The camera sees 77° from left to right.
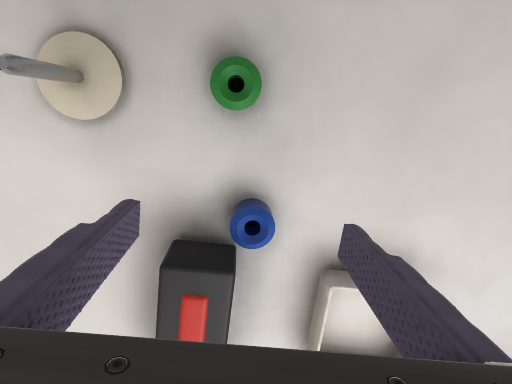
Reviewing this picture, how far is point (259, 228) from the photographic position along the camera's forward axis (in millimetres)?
259

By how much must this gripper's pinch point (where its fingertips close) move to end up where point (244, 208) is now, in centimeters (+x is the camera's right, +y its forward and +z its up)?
(0.0, 4.1, 1.1)

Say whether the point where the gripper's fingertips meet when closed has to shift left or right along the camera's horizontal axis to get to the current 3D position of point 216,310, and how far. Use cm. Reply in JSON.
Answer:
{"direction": "left", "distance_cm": 2.1}

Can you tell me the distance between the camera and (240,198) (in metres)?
0.269

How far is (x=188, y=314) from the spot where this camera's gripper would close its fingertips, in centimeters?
8.2

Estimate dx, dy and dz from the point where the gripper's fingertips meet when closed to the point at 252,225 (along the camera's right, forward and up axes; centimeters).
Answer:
(0.6, 6.7, -0.4)

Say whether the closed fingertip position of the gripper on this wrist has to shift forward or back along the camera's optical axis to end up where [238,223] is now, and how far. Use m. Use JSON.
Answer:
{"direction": "forward", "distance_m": 0.040}

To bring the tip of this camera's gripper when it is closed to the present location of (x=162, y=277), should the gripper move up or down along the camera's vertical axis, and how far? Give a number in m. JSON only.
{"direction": "down", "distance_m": 0.037}

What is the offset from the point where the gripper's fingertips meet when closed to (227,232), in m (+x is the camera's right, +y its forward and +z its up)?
(-0.016, 0.069, -0.011)

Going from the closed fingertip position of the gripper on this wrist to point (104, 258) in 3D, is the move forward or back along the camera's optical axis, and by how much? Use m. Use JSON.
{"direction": "back", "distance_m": 0.058}

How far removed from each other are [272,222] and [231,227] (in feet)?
0.105

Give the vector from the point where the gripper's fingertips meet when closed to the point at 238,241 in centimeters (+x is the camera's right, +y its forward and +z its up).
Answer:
(-0.5, 4.6, -1.5)

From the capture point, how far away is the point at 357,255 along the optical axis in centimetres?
18.2

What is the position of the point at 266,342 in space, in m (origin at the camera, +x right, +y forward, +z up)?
(0.010, 0.306, -0.143)

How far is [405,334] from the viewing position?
0.127m

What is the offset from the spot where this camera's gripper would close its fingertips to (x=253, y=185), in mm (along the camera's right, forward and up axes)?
(6, 60, 29)

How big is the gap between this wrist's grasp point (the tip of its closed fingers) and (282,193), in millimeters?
73

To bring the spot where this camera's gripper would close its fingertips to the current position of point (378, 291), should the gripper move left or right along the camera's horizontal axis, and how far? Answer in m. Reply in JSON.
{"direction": "right", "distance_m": 0.066}

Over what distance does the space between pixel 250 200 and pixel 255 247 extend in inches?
1.50

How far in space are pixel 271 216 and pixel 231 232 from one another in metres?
0.034
